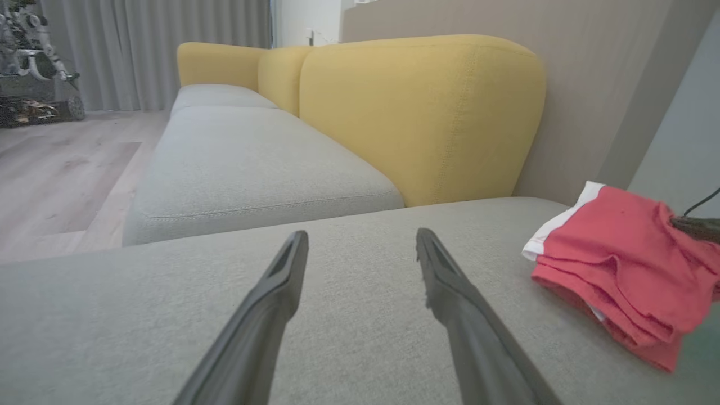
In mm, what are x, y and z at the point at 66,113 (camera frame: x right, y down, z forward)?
(-2488, -859, 2183)

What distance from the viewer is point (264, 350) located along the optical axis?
6.7cm

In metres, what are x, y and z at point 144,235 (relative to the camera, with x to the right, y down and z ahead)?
(-0.347, 0.034, 0.433)

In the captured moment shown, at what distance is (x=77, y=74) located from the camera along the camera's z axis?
2209 mm

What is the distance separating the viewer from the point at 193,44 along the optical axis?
2248 millimetres

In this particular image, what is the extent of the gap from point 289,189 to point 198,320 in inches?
14.01

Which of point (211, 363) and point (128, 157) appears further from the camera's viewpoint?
point (128, 157)

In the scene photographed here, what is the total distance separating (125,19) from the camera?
2.500 metres

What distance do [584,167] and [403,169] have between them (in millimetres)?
427

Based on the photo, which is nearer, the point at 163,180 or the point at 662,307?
the point at 662,307

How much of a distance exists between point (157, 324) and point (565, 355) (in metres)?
0.330

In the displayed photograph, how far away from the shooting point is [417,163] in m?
0.667

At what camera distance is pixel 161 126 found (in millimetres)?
2318

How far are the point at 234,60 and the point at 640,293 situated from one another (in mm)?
2847

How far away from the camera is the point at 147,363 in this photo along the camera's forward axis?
180mm

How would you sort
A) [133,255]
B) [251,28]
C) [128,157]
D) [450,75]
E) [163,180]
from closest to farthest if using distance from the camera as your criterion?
[133,255] → [163,180] → [450,75] → [128,157] → [251,28]

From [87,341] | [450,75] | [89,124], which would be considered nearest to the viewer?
[87,341]

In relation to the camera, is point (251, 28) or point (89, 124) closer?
point (89, 124)

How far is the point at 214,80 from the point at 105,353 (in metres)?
2.750

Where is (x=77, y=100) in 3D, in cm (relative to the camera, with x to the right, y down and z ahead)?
(-244.6, -98.7, 224.6)

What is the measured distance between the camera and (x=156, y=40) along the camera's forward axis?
2681mm

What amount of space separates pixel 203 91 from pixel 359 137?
1551mm

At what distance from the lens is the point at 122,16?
2478 mm
